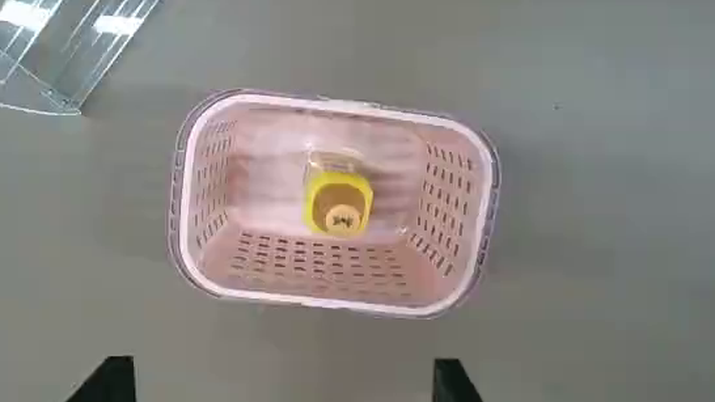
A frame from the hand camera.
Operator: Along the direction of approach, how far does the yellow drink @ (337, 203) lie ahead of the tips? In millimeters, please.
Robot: 307mm
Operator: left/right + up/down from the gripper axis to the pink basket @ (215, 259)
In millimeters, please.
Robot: 100mm left and 57mm down
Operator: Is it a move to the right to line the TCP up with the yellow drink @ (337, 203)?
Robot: yes
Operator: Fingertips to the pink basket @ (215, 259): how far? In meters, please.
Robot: 0.382m
